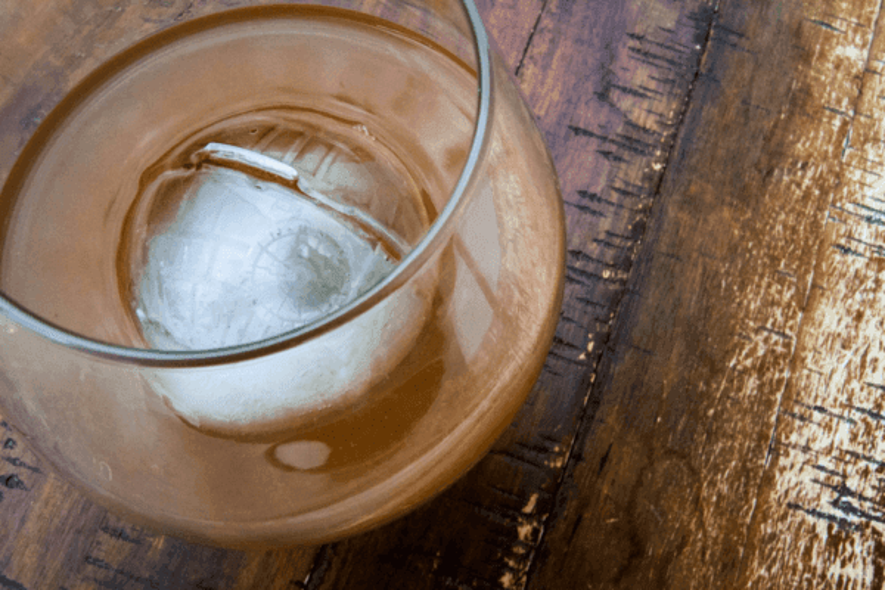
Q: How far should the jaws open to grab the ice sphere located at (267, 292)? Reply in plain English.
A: 5.0 centimeters, roughly.
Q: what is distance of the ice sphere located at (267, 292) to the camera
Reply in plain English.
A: Approximately 16.3 centimeters.
